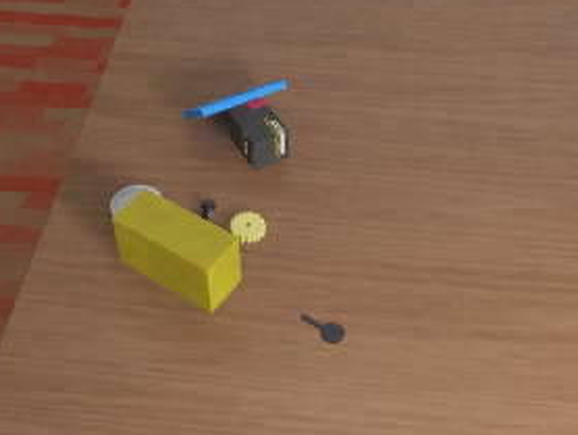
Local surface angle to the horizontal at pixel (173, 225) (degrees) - 0°
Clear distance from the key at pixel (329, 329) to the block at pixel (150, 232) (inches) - 3.2 inches
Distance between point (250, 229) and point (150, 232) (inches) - 5.2 inches
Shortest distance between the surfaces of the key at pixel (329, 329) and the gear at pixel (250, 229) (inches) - 4.5 inches
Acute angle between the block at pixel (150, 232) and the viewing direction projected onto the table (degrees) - 56°
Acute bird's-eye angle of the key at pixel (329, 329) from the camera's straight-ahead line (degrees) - 55°
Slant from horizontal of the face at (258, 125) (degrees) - 1°
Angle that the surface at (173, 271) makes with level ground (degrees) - 90°
